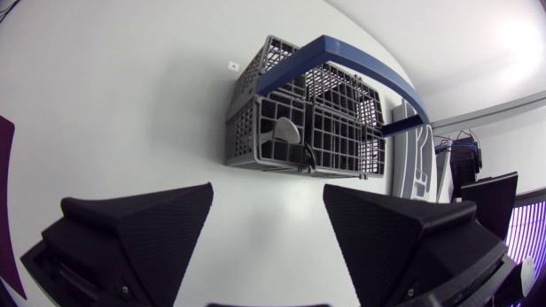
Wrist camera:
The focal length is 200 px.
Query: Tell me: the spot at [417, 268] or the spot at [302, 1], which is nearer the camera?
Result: the spot at [417, 268]
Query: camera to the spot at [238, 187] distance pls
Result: 292 millimeters
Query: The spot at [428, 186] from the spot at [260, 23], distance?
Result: 771 millimeters
